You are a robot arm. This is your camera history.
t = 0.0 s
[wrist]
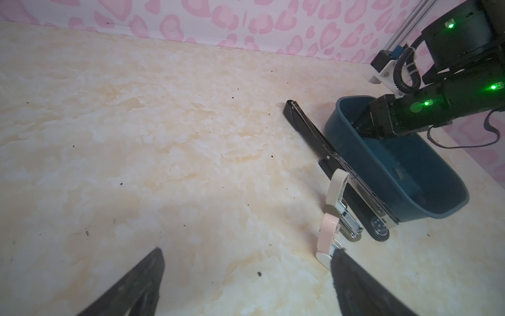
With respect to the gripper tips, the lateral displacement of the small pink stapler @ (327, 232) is 9.8 centimetres right.
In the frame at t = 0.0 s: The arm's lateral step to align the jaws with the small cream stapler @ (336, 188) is 13.2 centimetres right.
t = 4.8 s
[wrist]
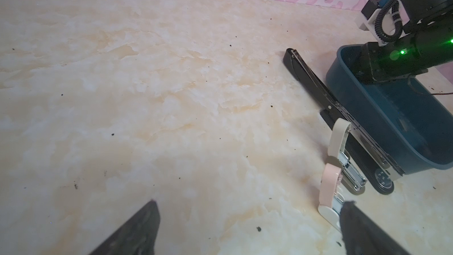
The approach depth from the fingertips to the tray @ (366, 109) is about 21.6 centimetres.
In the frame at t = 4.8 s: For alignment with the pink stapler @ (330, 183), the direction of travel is right.
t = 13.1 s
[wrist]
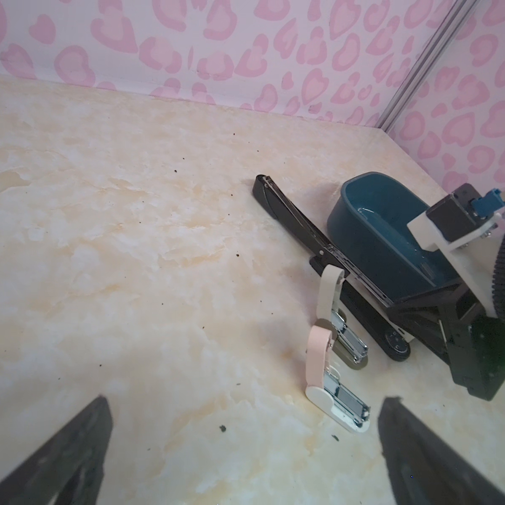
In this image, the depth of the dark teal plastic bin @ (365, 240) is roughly 36.3 centimetres.
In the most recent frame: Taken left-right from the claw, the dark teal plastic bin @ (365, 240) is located 16.2 centimetres right.
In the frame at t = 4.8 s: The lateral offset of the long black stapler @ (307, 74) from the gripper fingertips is 11.8 centimetres right.
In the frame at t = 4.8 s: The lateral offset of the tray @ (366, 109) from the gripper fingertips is 20.2 centimetres right.
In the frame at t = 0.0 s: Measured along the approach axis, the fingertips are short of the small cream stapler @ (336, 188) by 14.3 centimetres.
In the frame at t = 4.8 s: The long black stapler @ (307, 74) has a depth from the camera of 36.6 centimetres.
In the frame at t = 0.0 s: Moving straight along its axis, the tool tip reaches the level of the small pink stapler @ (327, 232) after 8.6 centimetres.
